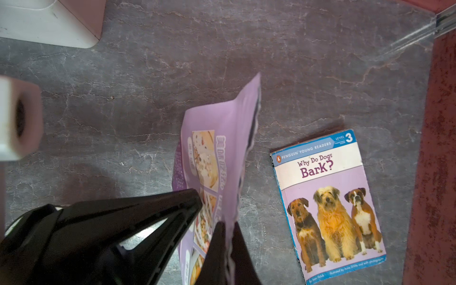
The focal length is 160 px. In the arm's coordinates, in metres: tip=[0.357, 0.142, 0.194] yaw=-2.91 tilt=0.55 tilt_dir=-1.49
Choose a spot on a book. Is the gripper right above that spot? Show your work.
Book: at (328, 202)
Going straight down, the gripper lands at: (216, 180)
Offset right in the image: about 0.199 m
Offset up in the image: about -0.038 m
Image right, in the arm's axes = (cos(yaw), sin(yaw)) = (cos(-2.91), sin(-2.91)) = (-0.973, -0.230)
Image up, in the arm's axes = (-sin(yaw), cos(yaw)) = (0.230, -0.973)
Move = offset right * image right + offset up * image up = 0.199 * (-0.973, -0.230) + (-0.038) * (0.230, -0.973) = (-0.202, -0.009) m
Goal = tip + move = (0.357, 0.142) + (-0.202, -0.009) = (0.155, 0.133) m
Length of the move = sqrt((-0.202)^2 + (-0.009)^2) = 0.202 m
Lined up (within 0.02 m)? 0.202 >= 0.02, so no
